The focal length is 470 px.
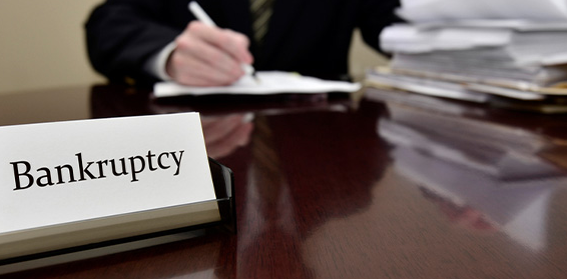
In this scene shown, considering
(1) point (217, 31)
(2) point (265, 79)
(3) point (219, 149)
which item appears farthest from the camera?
(2) point (265, 79)

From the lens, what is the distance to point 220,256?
21 cm

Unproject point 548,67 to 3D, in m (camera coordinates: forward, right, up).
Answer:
(0.57, 0.33, 0.09)

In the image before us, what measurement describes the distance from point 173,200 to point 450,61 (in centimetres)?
63

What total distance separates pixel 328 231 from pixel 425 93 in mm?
602

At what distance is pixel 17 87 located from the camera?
182 cm

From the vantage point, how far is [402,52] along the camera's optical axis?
2.86ft

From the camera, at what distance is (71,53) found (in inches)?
74.3

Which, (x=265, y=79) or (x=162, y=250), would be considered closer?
(x=162, y=250)

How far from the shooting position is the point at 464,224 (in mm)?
239

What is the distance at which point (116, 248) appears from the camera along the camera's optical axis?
21cm

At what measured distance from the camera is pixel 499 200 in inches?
10.8

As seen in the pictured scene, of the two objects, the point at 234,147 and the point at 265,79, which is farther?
the point at 265,79

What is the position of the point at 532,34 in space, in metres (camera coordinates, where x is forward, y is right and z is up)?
(0.61, 0.33, 0.14)

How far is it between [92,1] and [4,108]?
1.32m

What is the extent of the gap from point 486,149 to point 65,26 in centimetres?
180

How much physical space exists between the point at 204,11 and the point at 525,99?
889mm

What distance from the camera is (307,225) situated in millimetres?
240

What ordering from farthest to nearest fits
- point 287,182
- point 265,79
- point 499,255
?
point 265,79, point 287,182, point 499,255

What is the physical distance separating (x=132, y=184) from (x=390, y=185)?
17cm

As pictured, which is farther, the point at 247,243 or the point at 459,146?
the point at 459,146

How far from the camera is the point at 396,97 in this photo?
0.75 meters

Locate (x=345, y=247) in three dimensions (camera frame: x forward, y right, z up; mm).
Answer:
(213, 28, -50)
